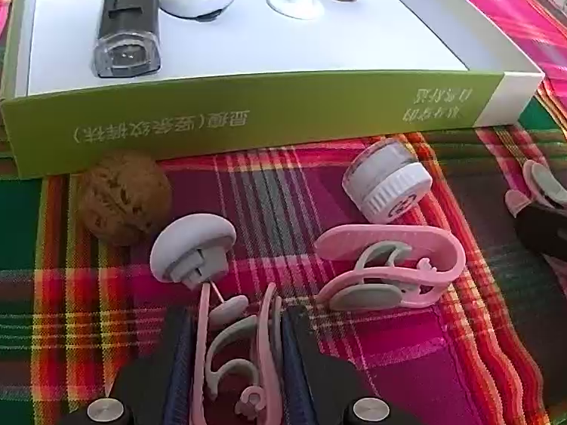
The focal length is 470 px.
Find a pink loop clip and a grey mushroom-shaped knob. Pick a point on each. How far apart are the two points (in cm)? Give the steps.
Pink loop clip: at (236, 392), depth ≈ 11.8 cm
Grey mushroom-shaped knob: at (192, 250), depth ≈ 12.5 cm
Difference in the image plane ≈ 4.0 cm
Depth difference = 12.5 − 11.8 = 0.7 cm
Total distance = √(difference in the image plane² + depth difference²) = √(4.0² + 0.7²) = 4.1 cm
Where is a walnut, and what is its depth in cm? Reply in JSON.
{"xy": [123, 197], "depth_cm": 12.8}
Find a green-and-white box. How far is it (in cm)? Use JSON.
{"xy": [259, 120], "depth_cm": 16.1}
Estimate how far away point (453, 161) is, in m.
0.189
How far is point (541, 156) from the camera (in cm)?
20.4
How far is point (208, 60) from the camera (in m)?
0.208
